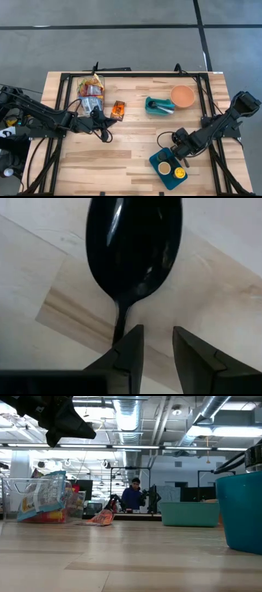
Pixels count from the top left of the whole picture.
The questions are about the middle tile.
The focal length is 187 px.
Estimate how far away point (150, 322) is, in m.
0.11
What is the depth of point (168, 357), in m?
0.12
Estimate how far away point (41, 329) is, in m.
0.11
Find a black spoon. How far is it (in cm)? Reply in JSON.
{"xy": [133, 249], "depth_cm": 9.3}
